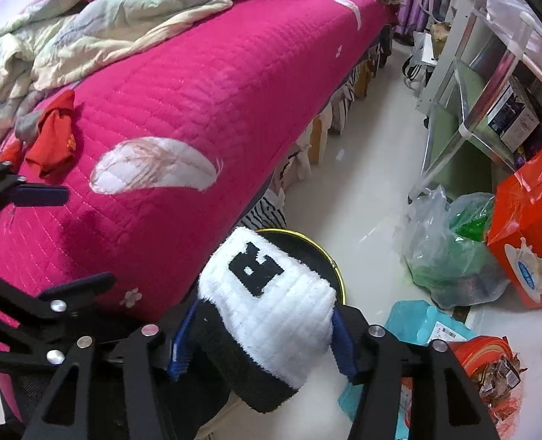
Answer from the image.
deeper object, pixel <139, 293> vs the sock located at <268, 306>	Pixel <139, 293>.
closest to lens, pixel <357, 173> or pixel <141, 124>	Pixel <141, 124>.
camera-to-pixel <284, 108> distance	32 cm.
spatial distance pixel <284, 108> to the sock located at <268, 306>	31 cm.
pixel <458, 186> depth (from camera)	52 cm.
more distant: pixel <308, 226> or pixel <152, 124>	Pixel <308, 226>.
